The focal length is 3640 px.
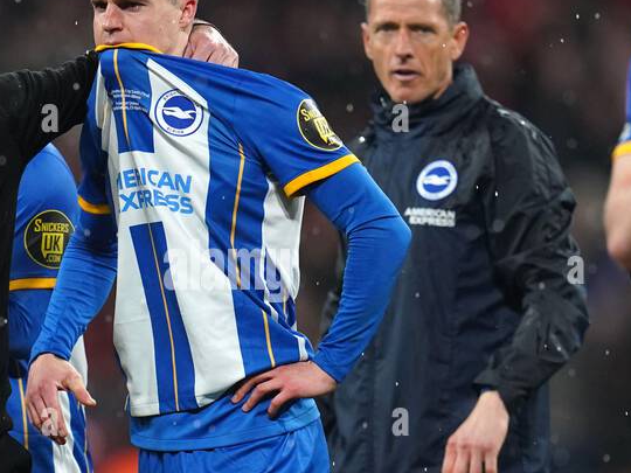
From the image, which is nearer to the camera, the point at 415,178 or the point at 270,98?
the point at 270,98

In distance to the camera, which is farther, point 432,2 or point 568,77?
point 568,77

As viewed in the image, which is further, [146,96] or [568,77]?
[568,77]

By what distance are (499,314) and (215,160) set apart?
2.02m

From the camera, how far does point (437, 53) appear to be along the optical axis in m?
10.5

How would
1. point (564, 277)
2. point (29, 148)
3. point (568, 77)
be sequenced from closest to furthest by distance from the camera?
point (29, 148) → point (564, 277) → point (568, 77)

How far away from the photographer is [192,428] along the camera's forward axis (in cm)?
857

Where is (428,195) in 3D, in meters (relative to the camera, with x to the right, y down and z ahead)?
(0.32, -0.12, 10.38)

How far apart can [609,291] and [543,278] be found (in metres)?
12.9

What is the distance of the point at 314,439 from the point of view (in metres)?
8.79

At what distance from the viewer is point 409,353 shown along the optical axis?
10403 millimetres

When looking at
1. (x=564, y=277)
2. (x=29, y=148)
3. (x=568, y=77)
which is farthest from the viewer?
(x=568, y=77)

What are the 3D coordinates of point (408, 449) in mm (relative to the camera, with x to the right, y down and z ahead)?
(259, 592, 10115)

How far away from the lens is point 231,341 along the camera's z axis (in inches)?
336

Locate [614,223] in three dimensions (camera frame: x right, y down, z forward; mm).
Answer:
(538, -23, 6576)

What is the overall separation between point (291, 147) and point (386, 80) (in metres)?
2.05

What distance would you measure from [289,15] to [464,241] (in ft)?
51.0

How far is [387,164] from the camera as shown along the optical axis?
10.6 meters

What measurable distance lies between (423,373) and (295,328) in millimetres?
1716

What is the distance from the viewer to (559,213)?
10267 mm

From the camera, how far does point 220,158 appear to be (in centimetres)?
860

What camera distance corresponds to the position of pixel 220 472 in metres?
8.48

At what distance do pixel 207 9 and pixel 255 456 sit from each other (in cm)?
1754
